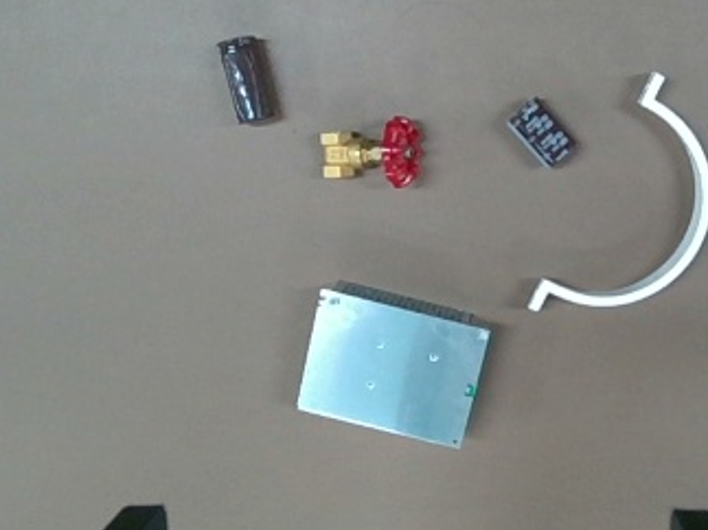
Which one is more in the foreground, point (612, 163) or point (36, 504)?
Point (612, 163)
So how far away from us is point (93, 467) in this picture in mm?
751 mm
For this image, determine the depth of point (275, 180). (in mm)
673 mm
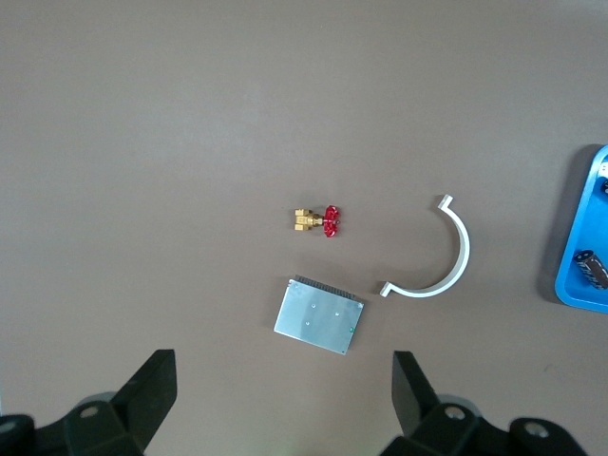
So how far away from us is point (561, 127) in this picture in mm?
575 mm
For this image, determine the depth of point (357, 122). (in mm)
605 mm
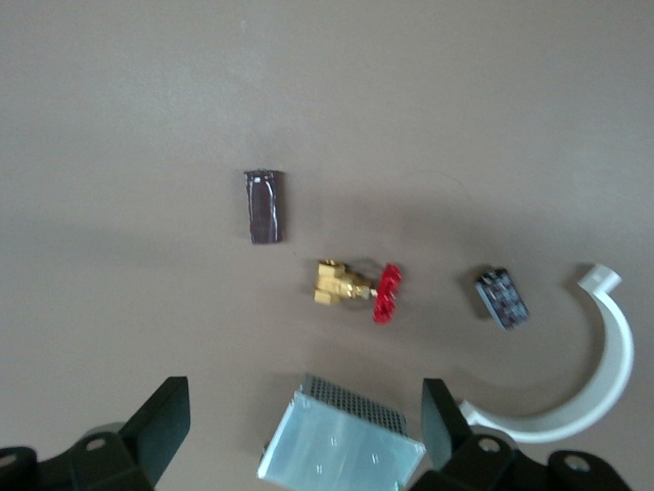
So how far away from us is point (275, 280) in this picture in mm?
368 mm
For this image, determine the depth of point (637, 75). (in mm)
319 mm
